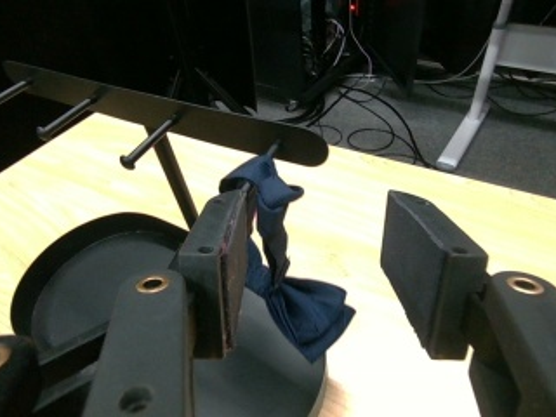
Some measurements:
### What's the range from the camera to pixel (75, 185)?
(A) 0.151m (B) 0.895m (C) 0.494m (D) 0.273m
(C) 0.494m

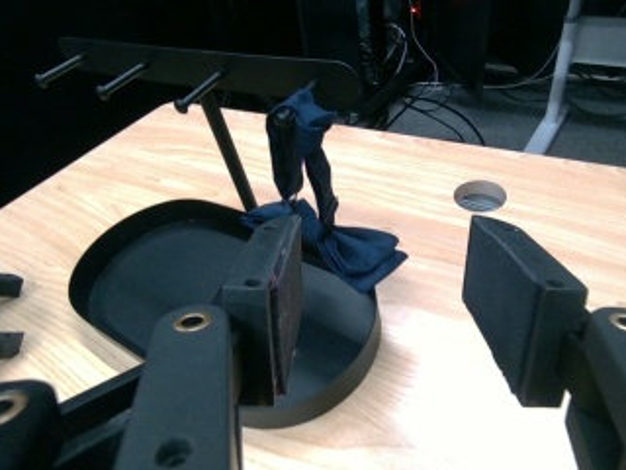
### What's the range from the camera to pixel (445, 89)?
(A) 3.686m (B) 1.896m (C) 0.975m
(B) 1.896m

